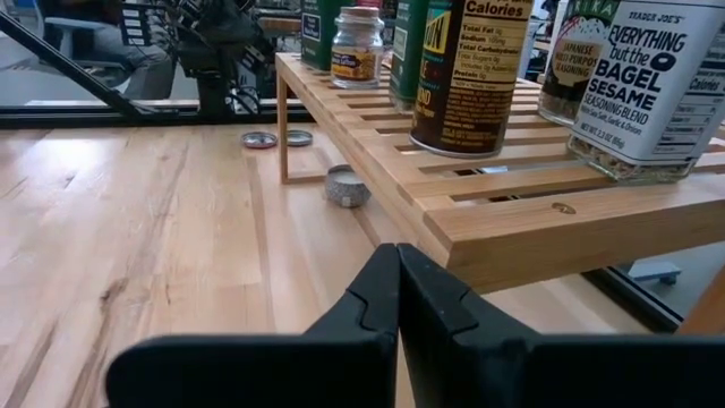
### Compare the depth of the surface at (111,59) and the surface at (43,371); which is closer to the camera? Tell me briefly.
The surface at (43,371), it seems.

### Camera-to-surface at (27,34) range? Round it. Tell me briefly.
Roughly 56 centimeters.

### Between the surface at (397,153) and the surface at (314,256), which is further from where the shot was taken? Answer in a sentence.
It's the surface at (314,256).

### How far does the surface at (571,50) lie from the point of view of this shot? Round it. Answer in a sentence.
I'd say 23 centimeters.

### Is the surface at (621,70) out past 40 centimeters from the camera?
no

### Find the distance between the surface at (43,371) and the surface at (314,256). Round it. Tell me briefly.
roughly 22 centimeters

